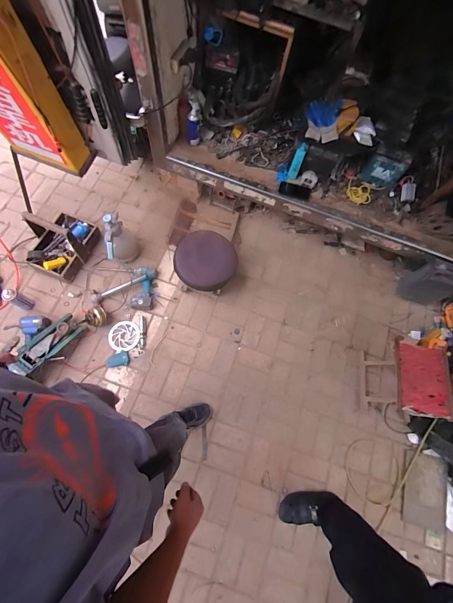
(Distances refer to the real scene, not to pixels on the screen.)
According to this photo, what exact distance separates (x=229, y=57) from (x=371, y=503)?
2155mm

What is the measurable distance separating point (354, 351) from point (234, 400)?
698 mm

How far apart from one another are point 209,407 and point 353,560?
73.4 centimetres

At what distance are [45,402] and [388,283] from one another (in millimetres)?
1766

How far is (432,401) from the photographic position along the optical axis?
1132 millimetres

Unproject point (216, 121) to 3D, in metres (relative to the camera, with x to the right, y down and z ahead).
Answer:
(-0.051, -0.930, 1.390)

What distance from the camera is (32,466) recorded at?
246mm

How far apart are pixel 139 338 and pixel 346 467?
1.180m

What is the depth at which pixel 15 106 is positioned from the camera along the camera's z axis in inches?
40.02

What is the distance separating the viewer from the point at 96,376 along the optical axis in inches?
51.57

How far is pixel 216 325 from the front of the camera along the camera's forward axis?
1.455m

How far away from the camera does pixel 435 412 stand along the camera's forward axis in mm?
1120

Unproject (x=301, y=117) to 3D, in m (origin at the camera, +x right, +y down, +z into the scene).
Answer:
(0.390, -0.958, 1.403)

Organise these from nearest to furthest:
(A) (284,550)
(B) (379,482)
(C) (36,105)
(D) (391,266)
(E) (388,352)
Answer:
(C) (36,105)
(A) (284,550)
(B) (379,482)
(E) (388,352)
(D) (391,266)

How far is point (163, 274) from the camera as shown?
152.5cm

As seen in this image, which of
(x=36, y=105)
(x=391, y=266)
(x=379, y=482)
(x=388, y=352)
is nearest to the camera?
(x=36, y=105)

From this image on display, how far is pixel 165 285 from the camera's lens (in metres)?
1.508

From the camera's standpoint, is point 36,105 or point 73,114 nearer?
point 36,105

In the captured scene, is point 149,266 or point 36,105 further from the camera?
point 149,266

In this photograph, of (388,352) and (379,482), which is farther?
(388,352)

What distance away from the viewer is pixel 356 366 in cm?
143.4

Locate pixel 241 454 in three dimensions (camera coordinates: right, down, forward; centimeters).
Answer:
(7.1, 71.6, 125.7)

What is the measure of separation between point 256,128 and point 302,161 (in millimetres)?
363
